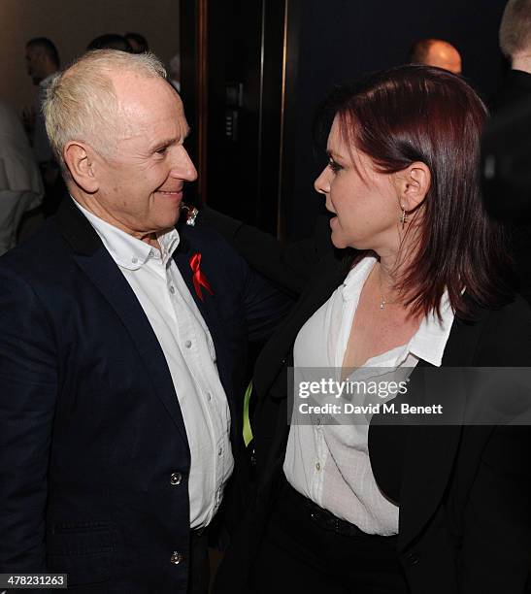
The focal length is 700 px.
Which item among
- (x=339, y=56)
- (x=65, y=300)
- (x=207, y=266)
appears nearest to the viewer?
(x=65, y=300)

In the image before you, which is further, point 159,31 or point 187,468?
point 159,31

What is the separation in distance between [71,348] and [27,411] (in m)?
0.15

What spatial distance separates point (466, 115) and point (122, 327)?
833mm

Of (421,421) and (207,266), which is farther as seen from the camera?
(207,266)

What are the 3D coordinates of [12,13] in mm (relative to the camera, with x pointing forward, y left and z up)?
(4355, 1568, 1757)

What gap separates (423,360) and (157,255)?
0.63 metres

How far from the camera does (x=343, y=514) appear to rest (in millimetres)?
1608

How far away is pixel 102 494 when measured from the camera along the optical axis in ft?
5.01

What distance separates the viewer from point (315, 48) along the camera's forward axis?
151 inches

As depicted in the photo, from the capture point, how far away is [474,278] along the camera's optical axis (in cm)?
148

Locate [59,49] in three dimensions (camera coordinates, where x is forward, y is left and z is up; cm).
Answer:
(439, 128, 154)

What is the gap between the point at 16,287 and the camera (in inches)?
53.9

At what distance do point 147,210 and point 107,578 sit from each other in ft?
2.70

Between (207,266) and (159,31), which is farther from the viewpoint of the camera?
(159,31)

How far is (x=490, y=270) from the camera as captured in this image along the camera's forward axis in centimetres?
149

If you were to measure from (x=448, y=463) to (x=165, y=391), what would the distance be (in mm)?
601

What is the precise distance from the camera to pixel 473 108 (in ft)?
4.78

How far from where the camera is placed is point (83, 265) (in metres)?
1.46

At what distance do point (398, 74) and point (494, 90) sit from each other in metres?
3.32

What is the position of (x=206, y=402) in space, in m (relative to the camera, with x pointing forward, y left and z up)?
(1.62, 0.14, -0.24)

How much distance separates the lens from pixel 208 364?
166 centimetres

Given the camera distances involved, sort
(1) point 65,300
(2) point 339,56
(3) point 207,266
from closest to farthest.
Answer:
(1) point 65,300 < (3) point 207,266 < (2) point 339,56
